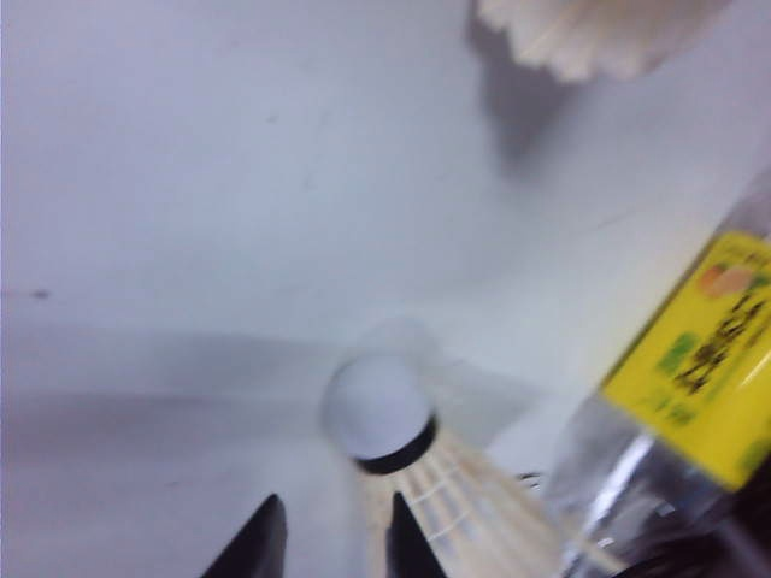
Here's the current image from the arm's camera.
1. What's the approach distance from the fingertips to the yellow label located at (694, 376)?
10.1 centimetres
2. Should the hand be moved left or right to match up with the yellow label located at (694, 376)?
Right
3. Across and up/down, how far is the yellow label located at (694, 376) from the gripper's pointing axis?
Right 12.2 centimetres, down 5.7 centimetres
